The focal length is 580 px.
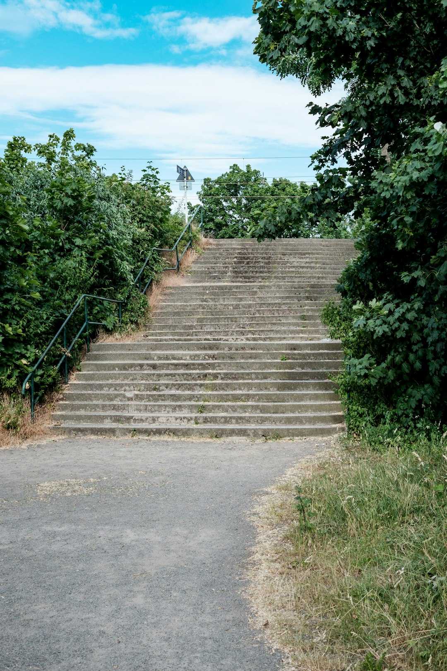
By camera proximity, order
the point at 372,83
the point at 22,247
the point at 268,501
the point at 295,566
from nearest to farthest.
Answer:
the point at 295,566 → the point at 268,501 → the point at 372,83 → the point at 22,247

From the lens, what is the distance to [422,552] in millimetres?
3734

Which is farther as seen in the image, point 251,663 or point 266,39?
point 266,39

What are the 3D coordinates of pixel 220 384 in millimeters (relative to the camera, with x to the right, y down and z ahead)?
(-48, 863, 10266)

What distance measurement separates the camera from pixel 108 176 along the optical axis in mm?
15477

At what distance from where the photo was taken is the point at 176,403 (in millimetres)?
9781

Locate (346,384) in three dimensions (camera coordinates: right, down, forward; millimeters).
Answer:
(1785, 719, 8414)

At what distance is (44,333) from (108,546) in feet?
21.1

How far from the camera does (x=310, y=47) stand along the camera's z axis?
690cm

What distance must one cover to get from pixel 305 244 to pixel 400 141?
11575mm

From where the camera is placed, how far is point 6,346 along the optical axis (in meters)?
9.59

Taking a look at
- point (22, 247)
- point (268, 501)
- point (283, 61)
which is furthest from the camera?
point (283, 61)

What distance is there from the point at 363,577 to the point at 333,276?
12458 mm

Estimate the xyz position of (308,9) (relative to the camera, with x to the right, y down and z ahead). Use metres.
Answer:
(0.89, -3.38, 5.99)

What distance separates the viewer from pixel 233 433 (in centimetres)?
897

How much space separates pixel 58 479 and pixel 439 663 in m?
5.15

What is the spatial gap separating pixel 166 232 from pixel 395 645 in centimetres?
1435

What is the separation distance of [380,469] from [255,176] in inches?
960

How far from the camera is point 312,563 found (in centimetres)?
410

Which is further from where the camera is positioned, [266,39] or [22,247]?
[22,247]

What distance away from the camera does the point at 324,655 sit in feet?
10.1

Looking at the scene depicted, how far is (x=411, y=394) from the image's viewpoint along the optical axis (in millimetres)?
6891

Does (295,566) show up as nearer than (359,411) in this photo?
Yes
